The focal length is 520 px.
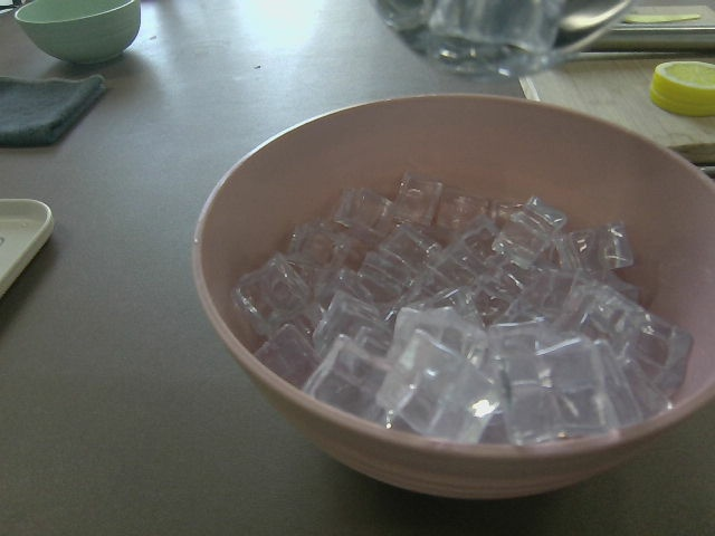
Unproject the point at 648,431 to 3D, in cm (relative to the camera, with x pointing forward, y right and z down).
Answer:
(13.1, 7.3, 4.1)

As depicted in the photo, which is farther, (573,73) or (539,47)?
(573,73)

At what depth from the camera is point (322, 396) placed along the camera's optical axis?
16.4 centimetres

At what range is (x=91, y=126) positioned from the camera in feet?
1.572

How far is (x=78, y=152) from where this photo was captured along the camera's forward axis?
44.4 cm

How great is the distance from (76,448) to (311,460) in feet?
0.357

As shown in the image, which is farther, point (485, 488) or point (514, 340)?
point (514, 340)

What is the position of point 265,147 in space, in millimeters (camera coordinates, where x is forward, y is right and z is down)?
(236, -42, -56)

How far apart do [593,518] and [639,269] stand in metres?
0.104

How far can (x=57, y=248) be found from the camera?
0.347 m

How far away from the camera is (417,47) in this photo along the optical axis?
175 mm

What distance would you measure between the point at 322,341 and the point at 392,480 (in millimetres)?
65

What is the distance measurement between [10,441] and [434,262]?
21.6cm

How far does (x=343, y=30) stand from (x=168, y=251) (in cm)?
42.8

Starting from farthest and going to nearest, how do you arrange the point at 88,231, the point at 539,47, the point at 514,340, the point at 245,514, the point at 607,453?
the point at 88,231
the point at 245,514
the point at 514,340
the point at 539,47
the point at 607,453

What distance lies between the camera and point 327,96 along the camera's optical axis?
1.651 ft

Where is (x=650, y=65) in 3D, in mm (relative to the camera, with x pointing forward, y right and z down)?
(478, 270, -190)

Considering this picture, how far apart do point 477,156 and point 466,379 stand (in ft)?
0.489

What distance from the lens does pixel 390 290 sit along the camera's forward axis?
245 millimetres

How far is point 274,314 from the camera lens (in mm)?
221

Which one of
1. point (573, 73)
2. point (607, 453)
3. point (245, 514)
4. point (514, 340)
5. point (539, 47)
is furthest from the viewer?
point (573, 73)

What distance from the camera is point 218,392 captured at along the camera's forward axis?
0.841ft

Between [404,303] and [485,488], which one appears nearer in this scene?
[485,488]
